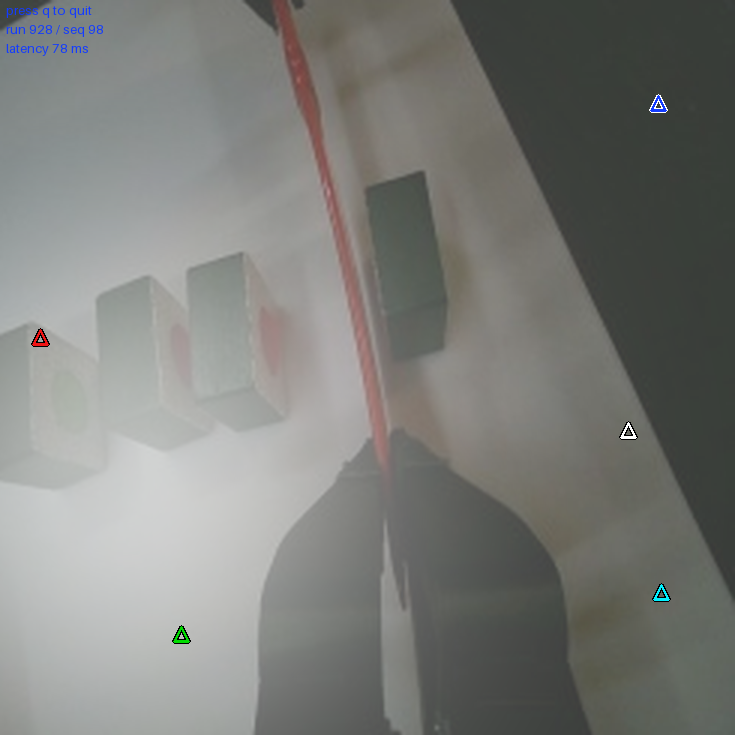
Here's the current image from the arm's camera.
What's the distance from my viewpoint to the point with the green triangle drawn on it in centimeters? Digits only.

14.8

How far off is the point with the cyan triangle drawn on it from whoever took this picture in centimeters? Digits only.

13.0

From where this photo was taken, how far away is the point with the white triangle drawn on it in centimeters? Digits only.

14.2

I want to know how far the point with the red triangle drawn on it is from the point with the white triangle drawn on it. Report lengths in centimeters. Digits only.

18.8

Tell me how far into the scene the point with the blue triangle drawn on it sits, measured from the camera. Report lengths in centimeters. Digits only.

16.9

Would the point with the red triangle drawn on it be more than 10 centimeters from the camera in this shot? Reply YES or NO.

YES.

